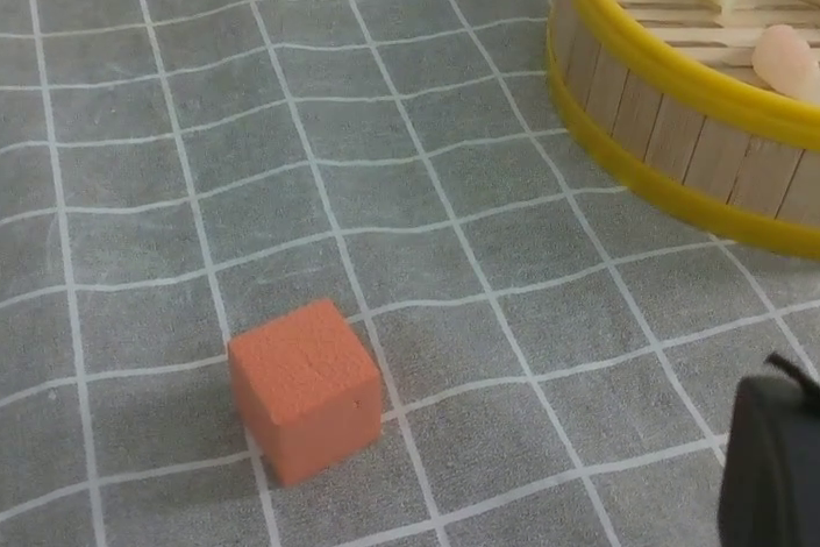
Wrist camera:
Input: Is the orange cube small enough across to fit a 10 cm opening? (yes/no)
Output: Yes
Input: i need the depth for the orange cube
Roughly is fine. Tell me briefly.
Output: Maybe 31 cm.
